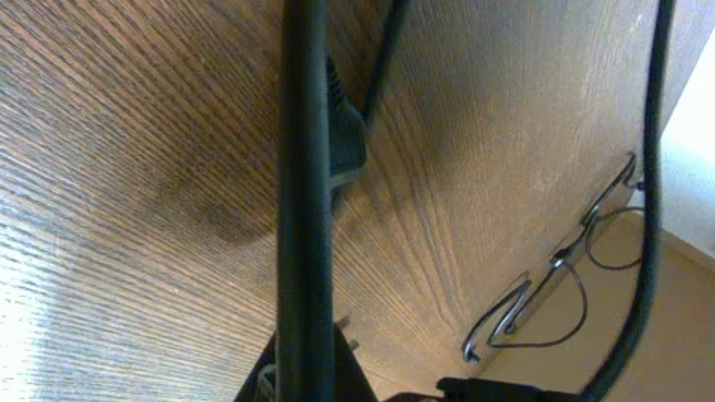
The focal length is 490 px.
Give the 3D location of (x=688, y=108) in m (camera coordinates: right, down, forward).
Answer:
(0.424, -0.120, 0.652)

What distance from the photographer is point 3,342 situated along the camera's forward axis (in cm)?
12.1

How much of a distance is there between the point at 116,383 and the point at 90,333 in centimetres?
3.3

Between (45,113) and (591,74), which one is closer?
(45,113)

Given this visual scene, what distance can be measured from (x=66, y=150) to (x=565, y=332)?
978 mm

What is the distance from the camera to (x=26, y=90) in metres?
0.088

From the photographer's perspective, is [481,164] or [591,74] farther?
[591,74]

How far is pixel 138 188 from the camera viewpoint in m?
0.122

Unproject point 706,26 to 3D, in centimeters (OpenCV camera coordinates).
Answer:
(34.3, -17.3, 49.6)

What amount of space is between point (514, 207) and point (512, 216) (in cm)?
1.4

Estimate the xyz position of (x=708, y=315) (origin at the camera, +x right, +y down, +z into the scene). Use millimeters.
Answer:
(602, 196, 895)

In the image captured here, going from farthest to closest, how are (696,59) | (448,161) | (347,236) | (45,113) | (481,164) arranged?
(696,59) → (481,164) → (448,161) → (347,236) → (45,113)

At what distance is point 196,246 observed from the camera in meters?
0.151

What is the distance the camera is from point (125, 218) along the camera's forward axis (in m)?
0.125

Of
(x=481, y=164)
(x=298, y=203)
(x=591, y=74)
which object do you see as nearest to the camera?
(x=298, y=203)

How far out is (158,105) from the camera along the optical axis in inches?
4.39

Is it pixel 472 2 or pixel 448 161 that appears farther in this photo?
pixel 448 161

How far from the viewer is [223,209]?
0.151m

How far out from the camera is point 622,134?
1.701 feet

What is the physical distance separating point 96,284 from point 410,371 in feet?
1.288

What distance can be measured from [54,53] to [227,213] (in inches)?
2.92

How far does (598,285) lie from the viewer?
37.48 inches

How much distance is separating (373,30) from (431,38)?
0.110ft
